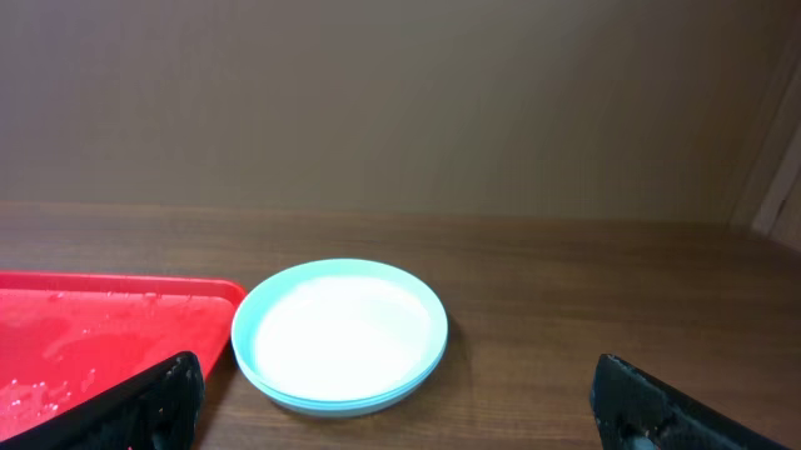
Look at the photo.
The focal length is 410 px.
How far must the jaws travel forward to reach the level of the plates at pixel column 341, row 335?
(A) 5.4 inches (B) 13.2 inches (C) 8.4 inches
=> C
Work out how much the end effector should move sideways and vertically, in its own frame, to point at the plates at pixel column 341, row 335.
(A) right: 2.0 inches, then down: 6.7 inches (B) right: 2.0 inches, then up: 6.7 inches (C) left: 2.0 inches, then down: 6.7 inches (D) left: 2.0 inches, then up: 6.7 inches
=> C
